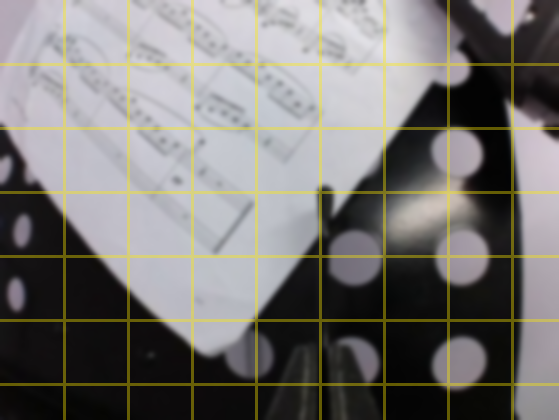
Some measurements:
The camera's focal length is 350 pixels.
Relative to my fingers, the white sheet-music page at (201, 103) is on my left.
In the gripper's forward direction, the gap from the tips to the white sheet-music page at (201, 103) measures 3.9 inches.
